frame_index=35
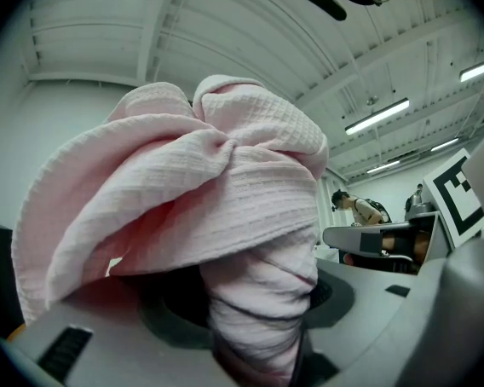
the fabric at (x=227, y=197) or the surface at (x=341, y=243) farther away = the surface at (x=341, y=243)
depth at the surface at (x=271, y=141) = 86mm
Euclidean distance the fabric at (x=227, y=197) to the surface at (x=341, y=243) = 155mm
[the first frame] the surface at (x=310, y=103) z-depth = 1354mm
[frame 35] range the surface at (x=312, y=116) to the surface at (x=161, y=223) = 2388mm
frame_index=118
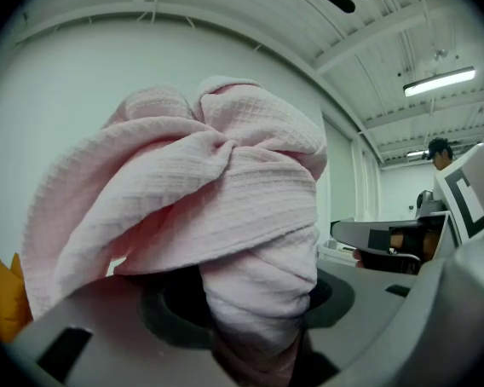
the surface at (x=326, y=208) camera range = 1128mm
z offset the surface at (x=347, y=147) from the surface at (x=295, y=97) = 988mm
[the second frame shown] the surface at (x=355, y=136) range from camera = 2048mm
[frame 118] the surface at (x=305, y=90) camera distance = 1170mm
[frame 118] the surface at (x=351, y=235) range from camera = 123mm
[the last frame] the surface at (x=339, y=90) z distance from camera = 1192mm
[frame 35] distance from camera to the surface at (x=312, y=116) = 1721mm
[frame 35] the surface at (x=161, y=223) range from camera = 66mm
